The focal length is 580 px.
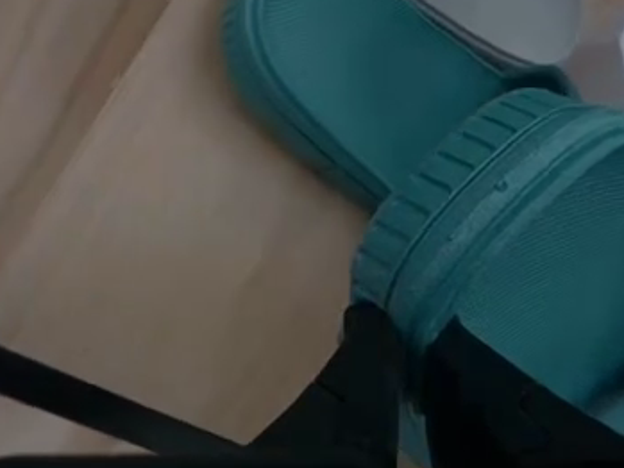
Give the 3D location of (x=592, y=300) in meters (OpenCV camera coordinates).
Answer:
(0.070, 0.017, 0.139)

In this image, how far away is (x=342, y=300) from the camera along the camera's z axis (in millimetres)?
248

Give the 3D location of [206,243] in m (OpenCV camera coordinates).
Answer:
(-0.039, 0.004, 0.219)

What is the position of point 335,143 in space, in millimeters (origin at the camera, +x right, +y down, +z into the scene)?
(9, -35, 225)

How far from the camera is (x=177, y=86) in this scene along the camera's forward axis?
0.221 metres

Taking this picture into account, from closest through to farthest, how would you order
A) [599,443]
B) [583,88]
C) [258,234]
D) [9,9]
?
1. [599,443]
2. [258,234]
3. [9,9]
4. [583,88]

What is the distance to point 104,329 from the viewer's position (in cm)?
19.7

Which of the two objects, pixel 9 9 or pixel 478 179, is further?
pixel 9 9

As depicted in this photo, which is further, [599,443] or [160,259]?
[160,259]

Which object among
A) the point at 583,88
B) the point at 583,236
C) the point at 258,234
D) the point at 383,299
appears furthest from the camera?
the point at 583,88

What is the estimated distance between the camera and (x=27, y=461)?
0.120ft

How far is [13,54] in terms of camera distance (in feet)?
1.086

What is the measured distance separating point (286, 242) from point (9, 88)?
0.198m

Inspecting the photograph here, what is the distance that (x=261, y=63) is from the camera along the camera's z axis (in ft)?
0.676

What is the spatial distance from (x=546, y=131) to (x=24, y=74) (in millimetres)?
316

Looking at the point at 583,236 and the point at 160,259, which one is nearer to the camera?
the point at 583,236

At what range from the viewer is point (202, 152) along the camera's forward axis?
0.731ft

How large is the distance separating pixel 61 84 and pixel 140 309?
0.196 meters

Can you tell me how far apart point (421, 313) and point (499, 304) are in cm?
3.6

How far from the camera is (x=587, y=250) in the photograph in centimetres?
12.9

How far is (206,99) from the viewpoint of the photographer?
0.226 m

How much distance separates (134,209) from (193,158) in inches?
1.18
